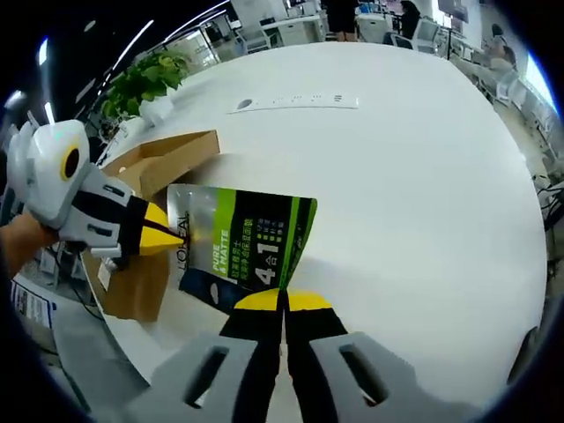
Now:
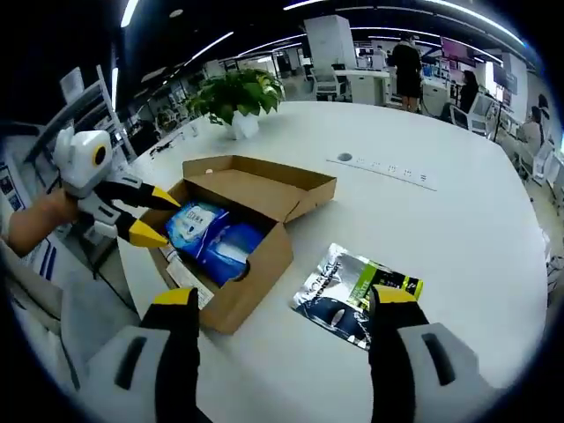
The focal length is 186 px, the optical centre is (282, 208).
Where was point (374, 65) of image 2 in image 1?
[306, 12]
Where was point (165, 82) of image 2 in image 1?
[99, 92]
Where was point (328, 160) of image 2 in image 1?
[227, 113]
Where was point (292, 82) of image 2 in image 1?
[226, 48]
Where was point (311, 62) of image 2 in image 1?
[240, 23]
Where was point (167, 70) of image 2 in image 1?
[98, 80]
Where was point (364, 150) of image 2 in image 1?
[270, 89]
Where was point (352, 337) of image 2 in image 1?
hidden
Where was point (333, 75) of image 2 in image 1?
[261, 30]
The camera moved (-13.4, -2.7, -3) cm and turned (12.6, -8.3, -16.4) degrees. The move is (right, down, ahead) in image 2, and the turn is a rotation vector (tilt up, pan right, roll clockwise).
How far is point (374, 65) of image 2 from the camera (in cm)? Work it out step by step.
In image 1: (306, 12)
Lens distortion: too large to triangulate
Depth by eye ≈ 346.2 cm
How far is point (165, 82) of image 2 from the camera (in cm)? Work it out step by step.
In image 1: (99, 92)
Lens distortion: too large to triangulate
Depth by eye ≈ 427.6 cm
